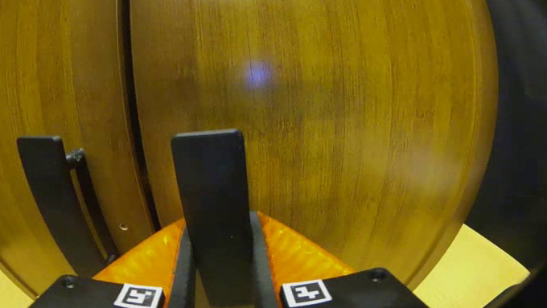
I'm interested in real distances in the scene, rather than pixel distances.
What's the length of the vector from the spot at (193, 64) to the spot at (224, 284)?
about 4.9 inches

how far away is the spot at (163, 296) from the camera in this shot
about 2.7 inches

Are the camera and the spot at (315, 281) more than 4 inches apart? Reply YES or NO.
NO

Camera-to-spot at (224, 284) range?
about 4.6 inches

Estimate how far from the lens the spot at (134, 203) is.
about 4.8 inches

